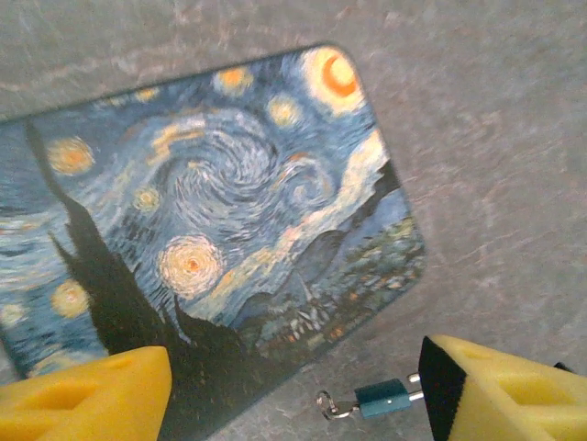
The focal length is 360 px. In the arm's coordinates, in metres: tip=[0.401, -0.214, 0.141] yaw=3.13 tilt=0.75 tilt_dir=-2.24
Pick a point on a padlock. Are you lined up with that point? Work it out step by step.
Padlock: pixel (381, 401)
Where the gripper would land if lowered vertically: (228, 325)
Offset right in the picture ~ 0.077 m
Offset up in the picture ~ -0.043 m
Picture right, in the arm's axes = (cos(yaw), sin(yaw)) = (cos(3.13), sin(3.13)) = (-1.000, 0.012)
Picture up, in the arm's axes = (-sin(yaw), cos(yaw)) = (-0.012, -1.000)
Move = offset right * picture right + offset up * picture up = 0.077 * (-1.000, 0.012) + (-0.043) * (-0.012, -1.000) = (-0.076, 0.044) m
New position = tip + move = (0.401, -0.214) + (-0.076, 0.044) = (0.325, -0.170) m
Distance to move = sqrt((-0.076)**2 + 0.044**2) = 0.088 m
Lined up (within 0.02 m)? 0.088 >= 0.02, so no
